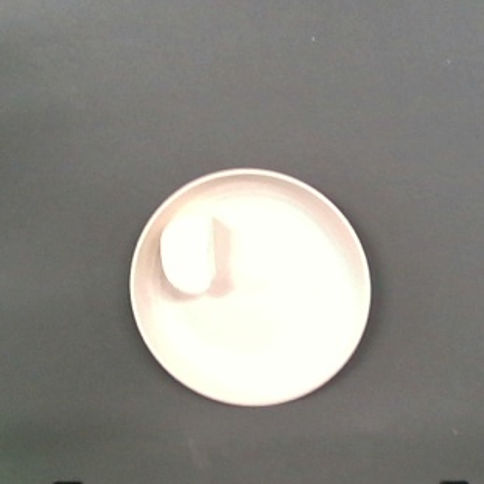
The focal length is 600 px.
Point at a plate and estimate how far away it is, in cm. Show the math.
Location: (263, 322)
Edge pixels: (129, 287), (369, 287)
Size in the image = 369 - 129 = 240 px
Real size ~ 19.7 cm
Depth = focal length * real size / size in the image = 600 * 19.7 / 240 = 49.2 cm
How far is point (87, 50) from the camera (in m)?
0.48
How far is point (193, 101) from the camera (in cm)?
48.5
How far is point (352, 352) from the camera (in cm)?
52.5
